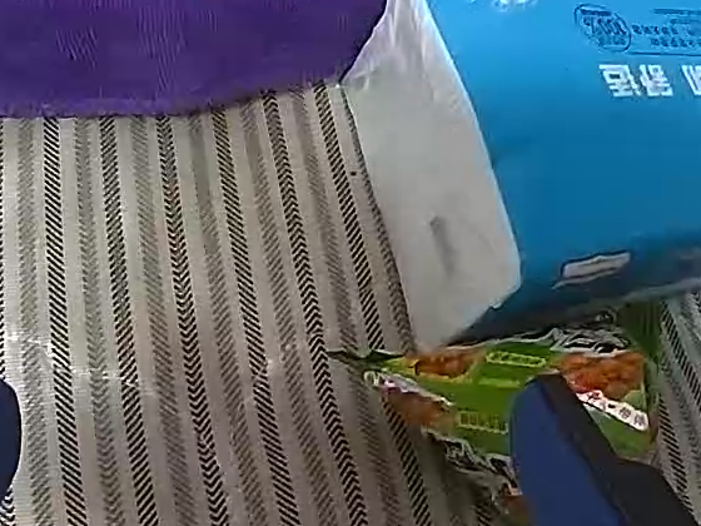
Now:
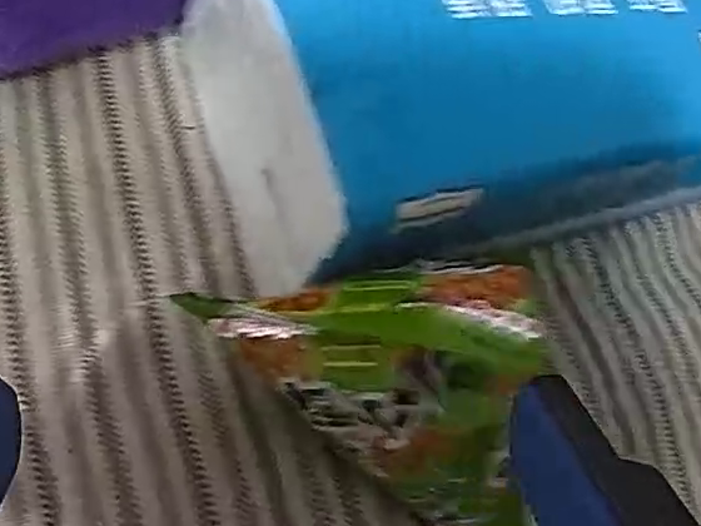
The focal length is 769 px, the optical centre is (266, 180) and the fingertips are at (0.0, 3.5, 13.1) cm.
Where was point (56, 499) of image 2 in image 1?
[224, 511]
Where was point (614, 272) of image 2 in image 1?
out of view
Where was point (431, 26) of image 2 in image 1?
[593, 102]
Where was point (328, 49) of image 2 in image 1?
[506, 118]
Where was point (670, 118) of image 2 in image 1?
out of view
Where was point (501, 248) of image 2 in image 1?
[631, 303]
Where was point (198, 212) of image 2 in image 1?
[361, 254]
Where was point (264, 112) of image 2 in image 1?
[439, 168]
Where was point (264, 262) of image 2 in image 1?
[424, 305]
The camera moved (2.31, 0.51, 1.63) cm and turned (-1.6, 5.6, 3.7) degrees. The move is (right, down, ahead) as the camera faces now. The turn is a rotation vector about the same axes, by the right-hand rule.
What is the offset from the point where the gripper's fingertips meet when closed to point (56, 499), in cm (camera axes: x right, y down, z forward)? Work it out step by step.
Same point in image 1: (224, 511)
Lens distortion: too large to triangulate
Depth ≈ 14.8 cm
Right of the camera ≈ -4.4 cm
Down from the camera ≈ 6.7 cm
Offset = (right, down, depth) - fingertips = (-4.4, 6.7, 14.8) - (0.0, 3.5, 13.1) = (-4.4, 3.2, 1.7) cm
Between the fingers? no
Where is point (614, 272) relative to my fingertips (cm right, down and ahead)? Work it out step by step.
Same point in image 1: out of view, so can't triangulate
Depth ≈ 20.9 cm
Right of the camera ≈ 10.2 cm
Down from the camera ≈ 2.7 cm
Offset = (right, down, depth) - fingertips = (10.2, 2.7, 20.9) - (0.0, 3.5, 13.1) = (10.2, -0.8, 7.8) cm
Between the fingers? no
